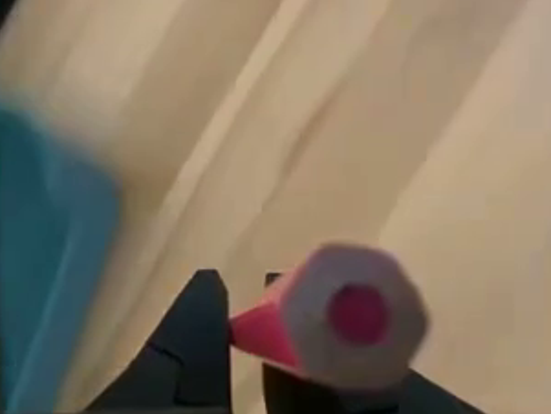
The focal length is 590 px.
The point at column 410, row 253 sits 255 millimeters from the camera.
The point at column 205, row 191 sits 281 millimeters from the camera.
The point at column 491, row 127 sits 252 millimeters from the camera.
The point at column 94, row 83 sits 302 millimeters from the camera.
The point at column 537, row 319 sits 241 millimeters from the camera.
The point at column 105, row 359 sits 284 millimeters from the camera.
